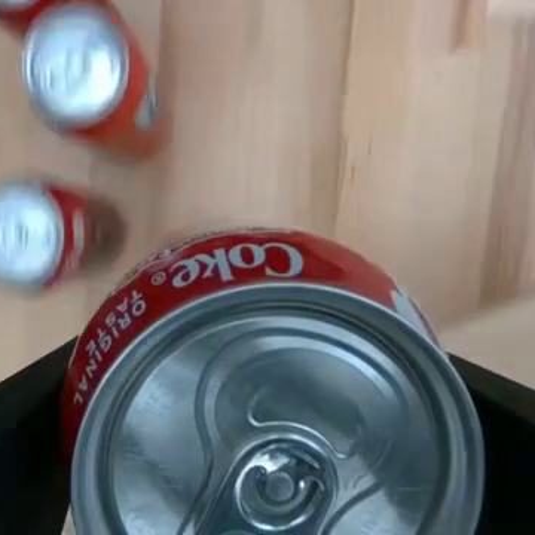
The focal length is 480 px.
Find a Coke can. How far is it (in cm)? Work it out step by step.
Location: (274, 401)
Endpoints: (66, 381), (461, 381)
Span in pixels = 461 - 66 = 395 px
Actual span ~ 5.9 cm
Distance from the camera = focal length * actual span / span in pixels = 480 * 5.9 / 395 = 7.2 cm
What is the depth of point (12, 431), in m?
0.066
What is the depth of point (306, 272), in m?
0.069
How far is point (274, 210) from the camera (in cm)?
35.7
